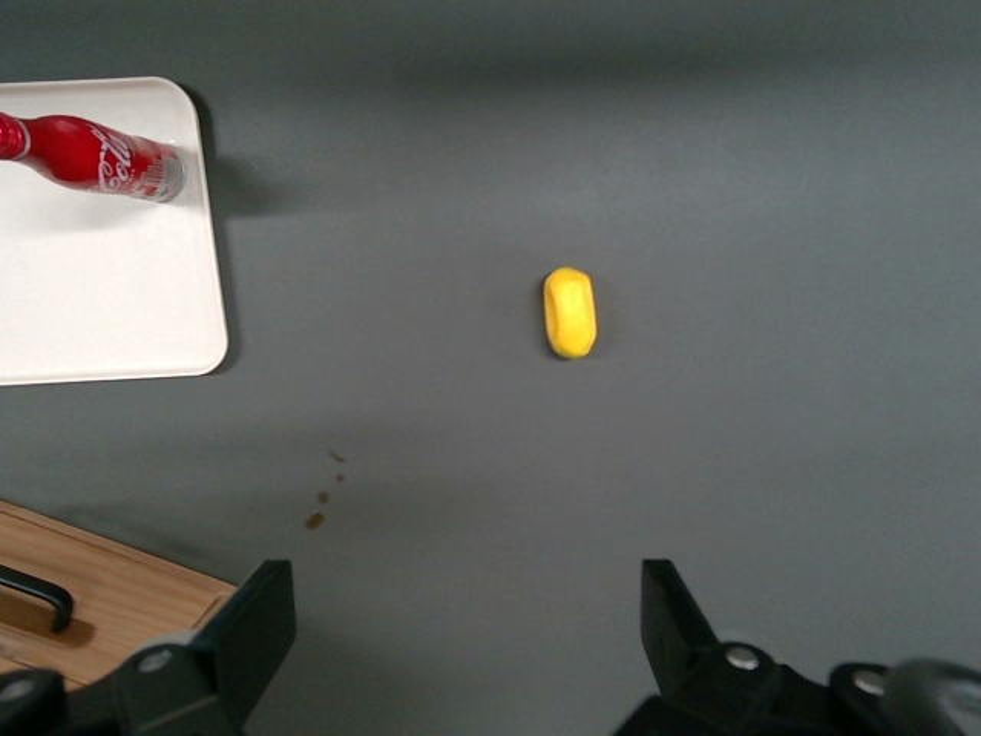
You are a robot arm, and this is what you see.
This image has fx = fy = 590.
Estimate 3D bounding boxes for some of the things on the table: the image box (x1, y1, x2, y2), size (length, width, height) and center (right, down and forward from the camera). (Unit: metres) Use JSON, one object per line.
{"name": "yellow soap bar", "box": [543, 267, 596, 359], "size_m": [0.081, 0.044, 0.048], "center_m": [0.072, -0.050, 0.543]}

